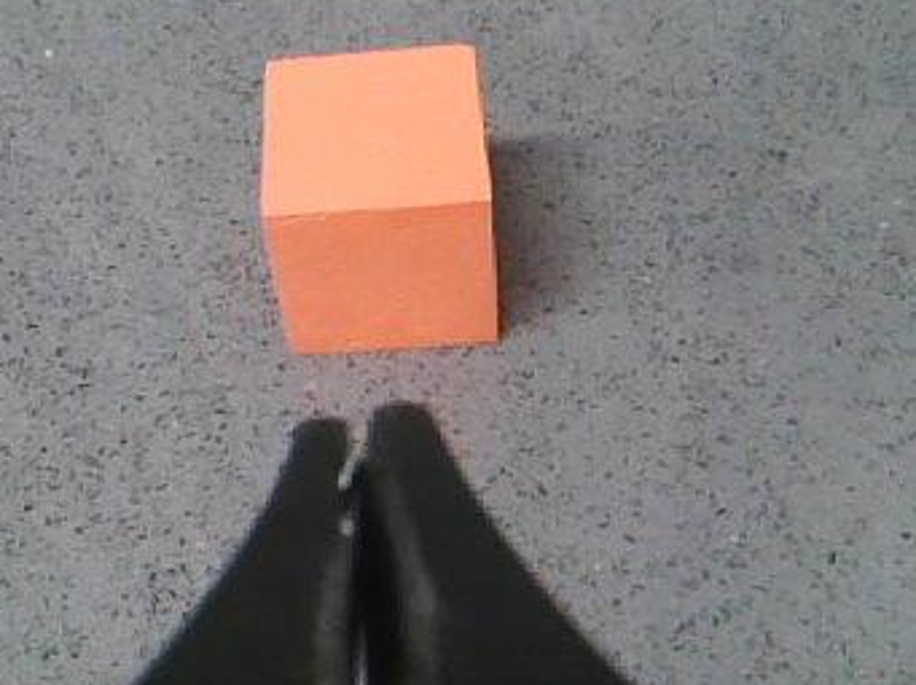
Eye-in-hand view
Question: Would moving the gripper 300mm in its pointing direction leave it still before the orange cube at column 377, row 189?
A: No
B: Yes
Answer: A

